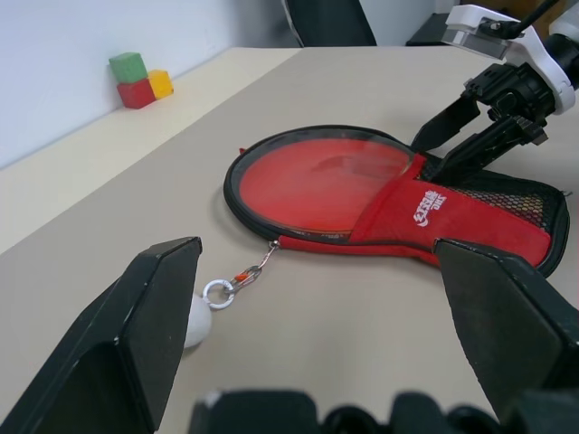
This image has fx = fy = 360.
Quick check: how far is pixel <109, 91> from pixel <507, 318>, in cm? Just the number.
74.2
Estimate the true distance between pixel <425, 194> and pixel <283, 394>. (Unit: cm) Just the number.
24.1
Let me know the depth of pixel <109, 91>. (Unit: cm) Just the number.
65.6
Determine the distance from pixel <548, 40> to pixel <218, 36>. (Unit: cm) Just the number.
78.1
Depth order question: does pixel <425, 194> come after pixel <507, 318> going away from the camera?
yes
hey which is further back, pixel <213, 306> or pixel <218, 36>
pixel <218, 36>
